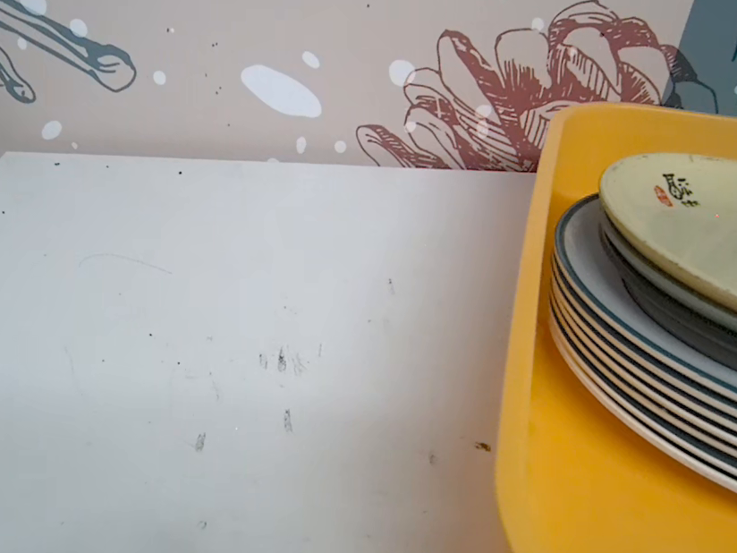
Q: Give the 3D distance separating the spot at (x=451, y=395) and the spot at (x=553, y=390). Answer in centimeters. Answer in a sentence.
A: I get 4.5 cm.
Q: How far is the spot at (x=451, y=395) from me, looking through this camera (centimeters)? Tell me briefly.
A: 29.1 cm from the camera.
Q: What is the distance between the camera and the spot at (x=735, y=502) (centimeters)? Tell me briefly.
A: About 26.6 cm.
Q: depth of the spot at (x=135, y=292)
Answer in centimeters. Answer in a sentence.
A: The depth is 32.2 cm.
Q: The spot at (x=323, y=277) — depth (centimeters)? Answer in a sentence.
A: I'd estimate 35.5 cm.
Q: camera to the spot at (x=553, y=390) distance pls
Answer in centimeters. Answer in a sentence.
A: I'd estimate 29.6 cm.
